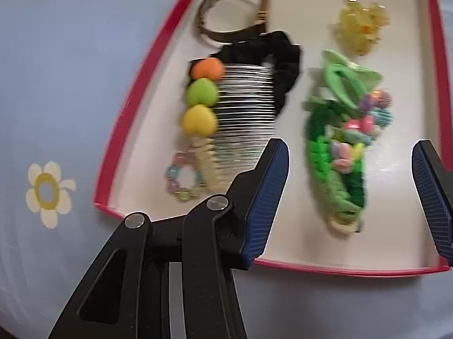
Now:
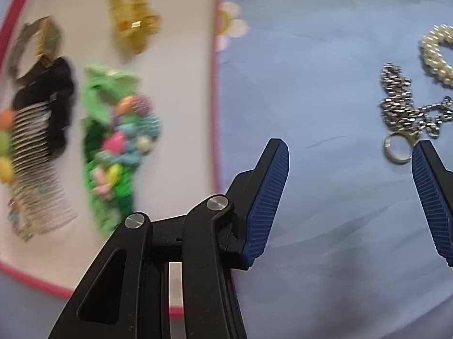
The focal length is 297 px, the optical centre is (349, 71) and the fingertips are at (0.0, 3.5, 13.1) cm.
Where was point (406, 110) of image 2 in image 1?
out of view
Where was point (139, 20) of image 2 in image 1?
[374, 29]
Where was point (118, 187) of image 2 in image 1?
[357, 164]
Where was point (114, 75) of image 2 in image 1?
[354, 67]
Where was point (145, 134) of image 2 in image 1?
[379, 123]
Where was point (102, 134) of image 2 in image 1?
[341, 115]
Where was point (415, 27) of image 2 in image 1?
out of view
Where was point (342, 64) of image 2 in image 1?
out of view
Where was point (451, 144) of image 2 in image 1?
out of view
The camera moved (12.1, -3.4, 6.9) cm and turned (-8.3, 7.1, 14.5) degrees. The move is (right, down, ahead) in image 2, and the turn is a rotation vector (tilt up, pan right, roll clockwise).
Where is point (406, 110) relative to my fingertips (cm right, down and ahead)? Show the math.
Same point in image 1: out of view, so can't triangulate
Depth: about 21.4 cm
Right of the camera = (x - centre x) * depth / focal length = (406 - 349) * 21.4 / 297 = 4.1 cm
Down from the camera = (y - centre y) * depth / focal length = (110 - 71) * 21.4 / 297 = 2.8 cm
From the fingertips = (right, down, depth) - fingertips = (4.1, 2.8, 21.4) - (0.0, 3.5, 13.1) = (4.1, -0.7, 8.3) cm
Would closing now pinch that exact spot? no
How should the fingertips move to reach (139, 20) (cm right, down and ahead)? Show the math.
Same point in image 1: (374, 29)
Lens distortion: too large to triangulate
Depth: about 16.3 cm
Right of the camera: about -14.4 cm
Down from the camera: about -3.5 cm
From the fingertips = (right, down, depth) - fingertips = (-14.4, -3.5, 16.3) - (0.0, 3.5, 13.1) = (-14.4, -7.0, 3.2) cm
Would closing now pinch that exact spot? no
